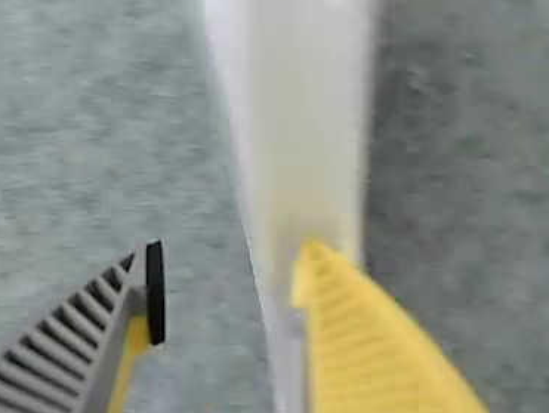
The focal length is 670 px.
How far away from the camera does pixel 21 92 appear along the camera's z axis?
0.272 m

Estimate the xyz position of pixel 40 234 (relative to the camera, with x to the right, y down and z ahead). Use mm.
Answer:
(-97, 12, 273)

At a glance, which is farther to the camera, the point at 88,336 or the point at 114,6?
the point at 114,6

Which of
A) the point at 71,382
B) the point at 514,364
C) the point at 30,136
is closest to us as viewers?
the point at 71,382

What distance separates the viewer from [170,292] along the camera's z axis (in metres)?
0.281

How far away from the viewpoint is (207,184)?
28.5 cm

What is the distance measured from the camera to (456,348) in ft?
0.988

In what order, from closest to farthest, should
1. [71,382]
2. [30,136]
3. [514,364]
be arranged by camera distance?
1. [71,382]
2. [30,136]
3. [514,364]

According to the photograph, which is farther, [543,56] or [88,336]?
[543,56]

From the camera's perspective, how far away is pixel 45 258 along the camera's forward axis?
10.75 inches

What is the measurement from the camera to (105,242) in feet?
0.910

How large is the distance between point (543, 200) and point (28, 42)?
9.12 inches

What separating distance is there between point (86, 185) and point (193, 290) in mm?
63

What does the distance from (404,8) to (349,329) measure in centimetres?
22.0

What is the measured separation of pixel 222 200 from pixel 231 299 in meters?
0.042

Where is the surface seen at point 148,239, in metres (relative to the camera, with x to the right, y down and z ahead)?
(-0.053, 0.014, 0.280)

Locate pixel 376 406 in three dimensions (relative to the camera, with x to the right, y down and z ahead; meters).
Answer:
(0.013, 0.027, 0.096)

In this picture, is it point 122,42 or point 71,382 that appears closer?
point 71,382

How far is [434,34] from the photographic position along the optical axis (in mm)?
302

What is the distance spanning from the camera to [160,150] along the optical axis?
0.924 ft

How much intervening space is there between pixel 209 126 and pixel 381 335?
0.616 ft

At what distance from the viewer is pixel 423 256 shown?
30.0 cm

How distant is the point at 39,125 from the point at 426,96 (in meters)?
0.168
